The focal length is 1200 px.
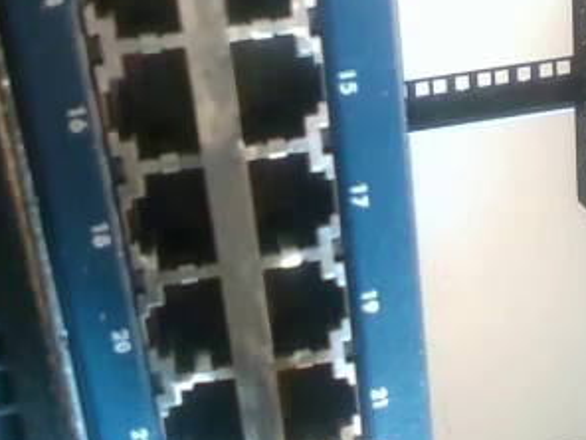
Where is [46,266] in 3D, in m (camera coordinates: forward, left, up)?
(0.140, 0.028, -0.005)

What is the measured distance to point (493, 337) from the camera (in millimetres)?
3746

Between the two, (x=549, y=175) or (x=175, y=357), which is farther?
(x=549, y=175)

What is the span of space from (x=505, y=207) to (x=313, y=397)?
337.3 cm

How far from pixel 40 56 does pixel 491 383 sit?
381.7 cm

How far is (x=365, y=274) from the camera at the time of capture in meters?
0.149

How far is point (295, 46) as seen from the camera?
0.138m

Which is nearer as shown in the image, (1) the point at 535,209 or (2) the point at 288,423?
(2) the point at 288,423

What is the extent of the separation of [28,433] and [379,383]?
0.044 m

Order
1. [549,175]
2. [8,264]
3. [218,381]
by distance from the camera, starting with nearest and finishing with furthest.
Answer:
[8,264]
[218,381]
[549,175]

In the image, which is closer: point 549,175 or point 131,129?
point 131,129

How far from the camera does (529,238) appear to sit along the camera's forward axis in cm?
354.4

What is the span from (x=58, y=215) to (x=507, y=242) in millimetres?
3476

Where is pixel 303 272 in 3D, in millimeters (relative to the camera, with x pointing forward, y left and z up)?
(148, -1, -6)

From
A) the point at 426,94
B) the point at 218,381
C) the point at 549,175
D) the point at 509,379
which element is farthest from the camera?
the point at 509,379

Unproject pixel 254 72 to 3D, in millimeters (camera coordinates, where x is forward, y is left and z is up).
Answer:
(139, 4, 17)

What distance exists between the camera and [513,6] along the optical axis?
2.983 metres

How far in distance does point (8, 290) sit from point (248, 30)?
0.039 m

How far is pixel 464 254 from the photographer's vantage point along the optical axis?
3556mm

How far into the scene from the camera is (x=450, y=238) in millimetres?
3517

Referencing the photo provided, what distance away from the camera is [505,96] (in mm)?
904

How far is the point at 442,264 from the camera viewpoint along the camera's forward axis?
11.714 feet

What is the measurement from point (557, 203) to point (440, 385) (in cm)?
73.8
